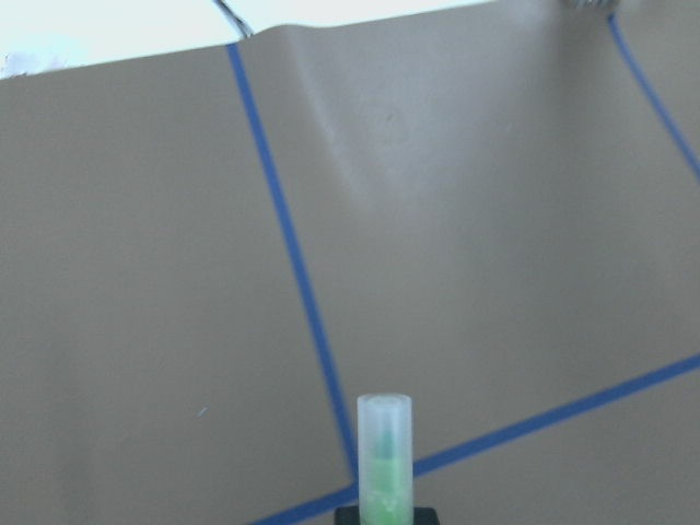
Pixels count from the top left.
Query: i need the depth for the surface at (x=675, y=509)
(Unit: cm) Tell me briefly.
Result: About 35.9 centimetres from the camera.
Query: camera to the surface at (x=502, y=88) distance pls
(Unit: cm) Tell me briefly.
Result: Maybe 48.1 centimetres.
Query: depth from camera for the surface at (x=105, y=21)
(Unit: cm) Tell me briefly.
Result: That's 58.7 centimetres.
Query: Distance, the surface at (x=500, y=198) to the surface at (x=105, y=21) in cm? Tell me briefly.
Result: Looks like 49.4 centimetres.
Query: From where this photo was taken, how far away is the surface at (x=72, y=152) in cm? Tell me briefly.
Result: That's 40.6 centimetres.
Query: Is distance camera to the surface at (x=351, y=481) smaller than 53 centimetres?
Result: Yes.
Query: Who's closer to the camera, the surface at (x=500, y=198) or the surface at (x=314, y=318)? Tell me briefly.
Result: The closer one is the surface at (x=314, y=318).
